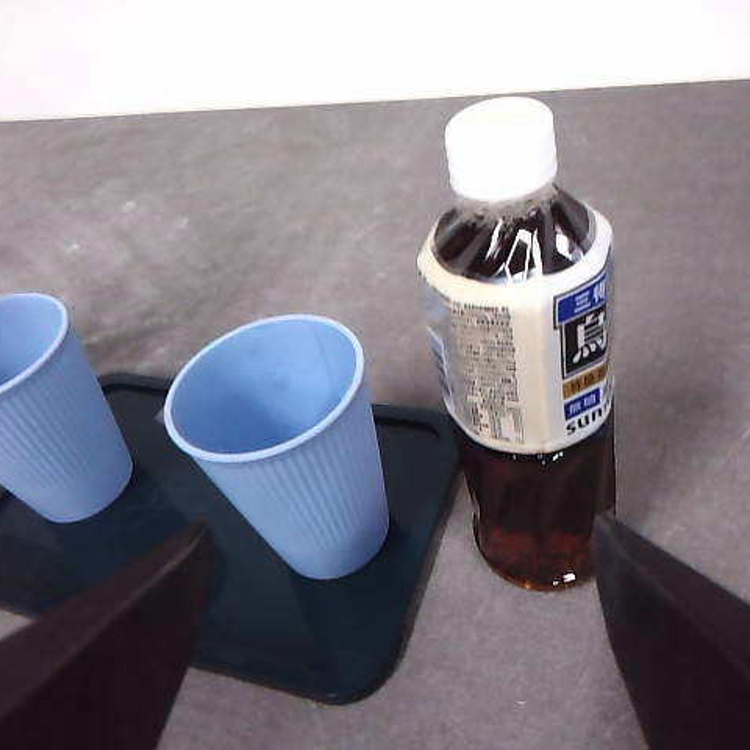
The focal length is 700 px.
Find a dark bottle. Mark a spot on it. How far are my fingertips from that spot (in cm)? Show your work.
Where the fingertips would meet: at (407, 541), depth ≈ 12.3 cm
Dark bottle: at (522, 353), depth ≈ 21.3 cm
Ahead = object depth − fingertip depth = 21.3 − 12.3 = 9.0 cm
Right of the fingertips ≈ 3.6 cm
Down from the fingertips ≈ -3.5 cm
Straight-line distance = √(ahead² + right² + down²) = √(9.0² + 3.6² + (-3.5)²) = 10.3 cm
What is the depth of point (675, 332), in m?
0.410
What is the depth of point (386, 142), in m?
0.647
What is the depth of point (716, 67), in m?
0.606
